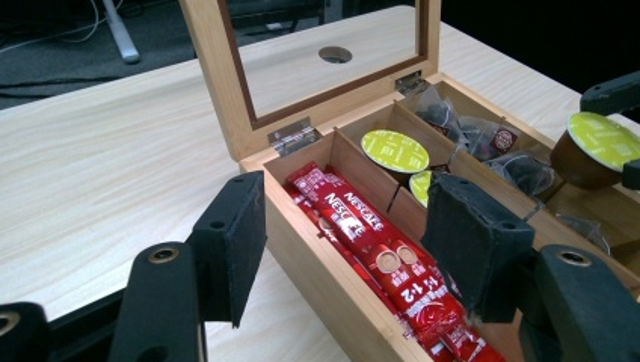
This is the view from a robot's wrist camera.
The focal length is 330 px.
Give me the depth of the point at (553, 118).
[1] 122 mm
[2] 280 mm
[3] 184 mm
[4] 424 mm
[4] 424 mm
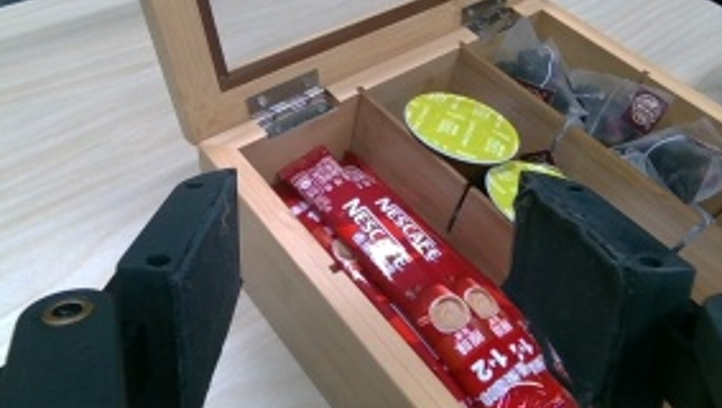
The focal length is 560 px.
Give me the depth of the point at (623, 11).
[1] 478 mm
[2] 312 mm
[1] 478 mm
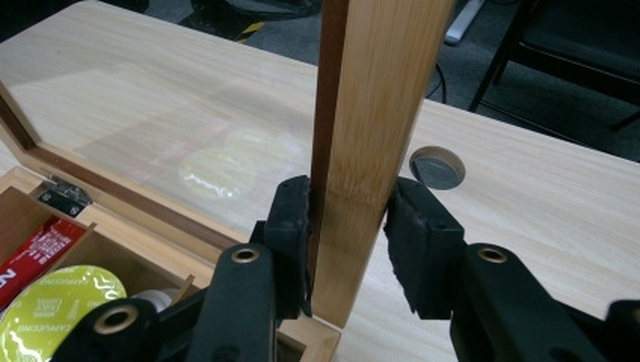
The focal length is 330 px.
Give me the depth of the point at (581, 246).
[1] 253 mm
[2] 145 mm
[1] 253 mm
